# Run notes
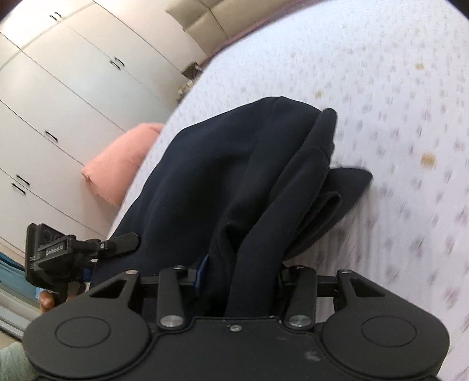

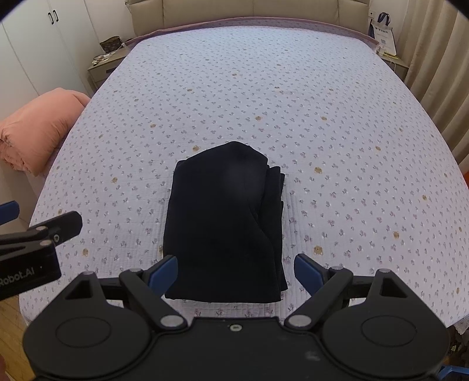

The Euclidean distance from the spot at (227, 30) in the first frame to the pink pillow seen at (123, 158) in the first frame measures 1116 mm.
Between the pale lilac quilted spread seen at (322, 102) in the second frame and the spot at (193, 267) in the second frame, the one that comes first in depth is the spot at (193, 267) in the second frame.
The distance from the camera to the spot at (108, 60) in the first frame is 1245 mm.
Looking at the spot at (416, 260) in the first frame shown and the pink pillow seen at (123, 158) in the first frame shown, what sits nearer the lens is the spot at (416, 260) in the first frame shown.
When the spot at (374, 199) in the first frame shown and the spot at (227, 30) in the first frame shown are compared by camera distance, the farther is the spot at (227, 30) in the first frame shown.
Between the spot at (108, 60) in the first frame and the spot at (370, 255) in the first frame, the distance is 2009 mm.
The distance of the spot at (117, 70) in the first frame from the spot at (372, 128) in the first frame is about 1871 mm.
